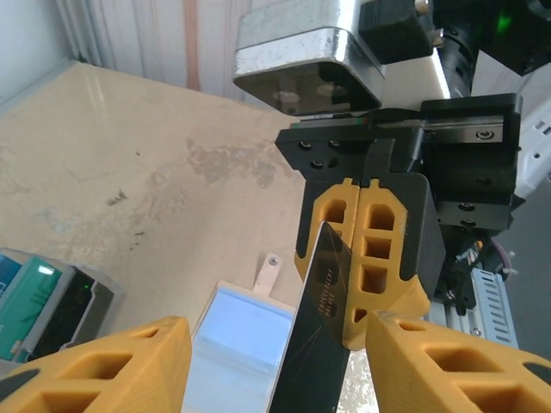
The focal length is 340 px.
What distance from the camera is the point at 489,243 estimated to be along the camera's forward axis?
497 millimetres

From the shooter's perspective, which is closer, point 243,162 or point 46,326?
point 46,326

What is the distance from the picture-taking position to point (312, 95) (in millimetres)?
114

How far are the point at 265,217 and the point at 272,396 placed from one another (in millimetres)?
407

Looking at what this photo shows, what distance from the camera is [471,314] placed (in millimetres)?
435

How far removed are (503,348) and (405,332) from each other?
0.060 ft

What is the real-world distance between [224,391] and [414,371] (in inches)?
12.89

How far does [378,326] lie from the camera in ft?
0.265

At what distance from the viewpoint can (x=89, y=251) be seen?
422mm

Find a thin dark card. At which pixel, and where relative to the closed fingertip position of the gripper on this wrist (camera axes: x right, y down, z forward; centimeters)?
[323,345], offset (1.7, 1.5, 2.2)

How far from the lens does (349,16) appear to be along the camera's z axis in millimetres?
90

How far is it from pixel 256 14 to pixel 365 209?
0.264 feet

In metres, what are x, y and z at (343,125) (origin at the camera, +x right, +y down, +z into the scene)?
(0.033, -0.037, 0.155)

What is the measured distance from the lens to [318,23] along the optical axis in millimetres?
93

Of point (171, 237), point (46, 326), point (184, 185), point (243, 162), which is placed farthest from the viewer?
point (243, 162)

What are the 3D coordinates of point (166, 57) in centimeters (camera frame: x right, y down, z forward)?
(-23.2, -32.3, 73.3)

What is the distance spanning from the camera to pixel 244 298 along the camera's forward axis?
0.401 meters

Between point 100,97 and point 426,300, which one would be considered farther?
point 100,97
